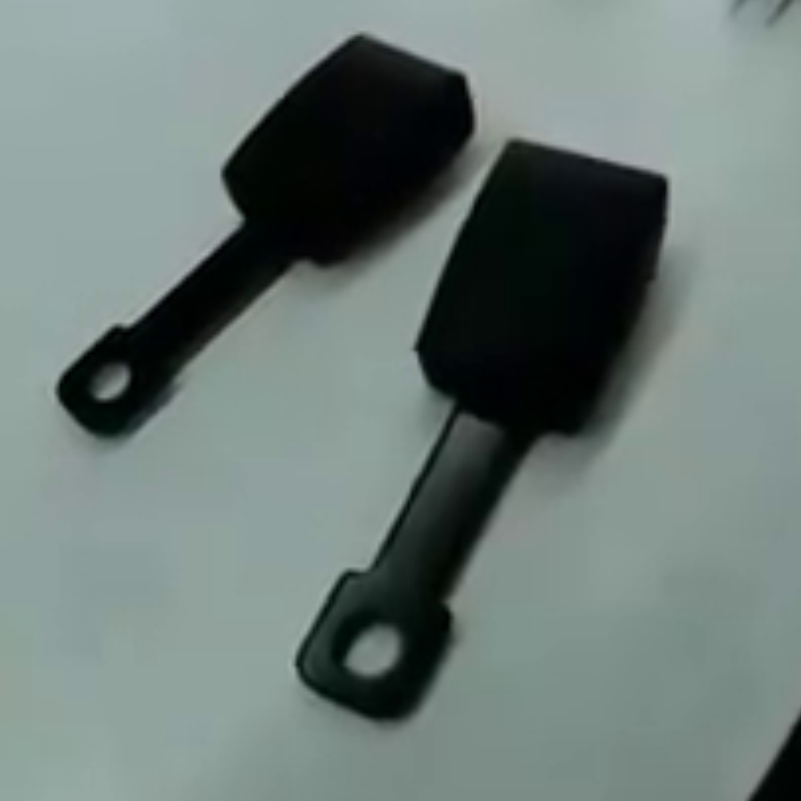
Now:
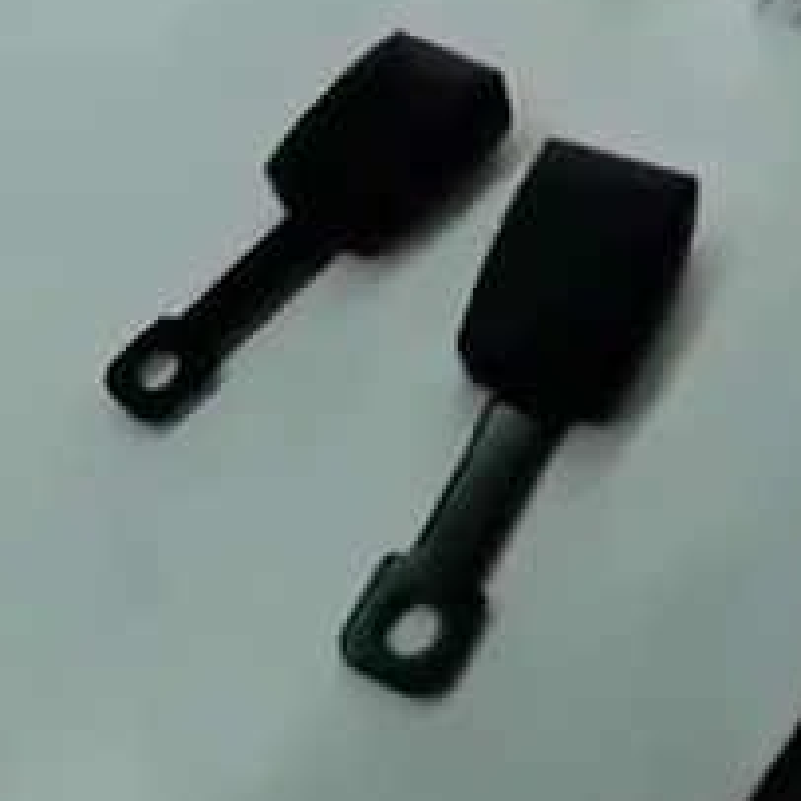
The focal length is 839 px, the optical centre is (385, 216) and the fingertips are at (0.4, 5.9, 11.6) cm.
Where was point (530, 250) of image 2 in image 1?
[492, 255]
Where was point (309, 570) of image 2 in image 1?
[265, 587]
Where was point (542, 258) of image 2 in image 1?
[505, 263]
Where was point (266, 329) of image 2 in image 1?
[220, 339]
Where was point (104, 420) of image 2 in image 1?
[57, 432]
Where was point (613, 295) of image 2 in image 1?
[579, 301]
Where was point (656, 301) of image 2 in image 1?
[626, 307]
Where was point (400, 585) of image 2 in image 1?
[359, 604]
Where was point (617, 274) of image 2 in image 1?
[583, 279]
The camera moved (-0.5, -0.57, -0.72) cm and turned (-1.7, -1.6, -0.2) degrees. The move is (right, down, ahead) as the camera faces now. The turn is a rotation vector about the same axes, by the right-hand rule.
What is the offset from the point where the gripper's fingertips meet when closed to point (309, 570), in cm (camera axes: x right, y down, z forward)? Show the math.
Same point in image 1: (265, 587)
Lens distortion: too large to triangulate
Depth by eye ≈ 20.6 cm
Right of the camera ≈ -2.0 cm
Down from the camera ≈ 9.3 cm
Offset = (right, down, depth) - fingertips = (-2.0, 9.3, 20.6) - (0.4, 5.9, 11.6) = (-2.4, 3.4, 9.0) cm
Between the fingers? no
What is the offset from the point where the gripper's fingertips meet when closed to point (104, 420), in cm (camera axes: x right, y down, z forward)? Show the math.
Same point in image 1: (57, 432)
Lens distortion: too large to triangulate
Depth by eye ≈ 24.6 cm
Right of the camera ≈ -8.8 cm
Down from the camera ≈ 6.3 cm
Offset = (right, down, depth) - fingertips = (-8.8, 6.3, 24.6) - (0.4, 5.9, 11.6) = (-9.2, 0.4, 13.0) cm
Between the fingers? no
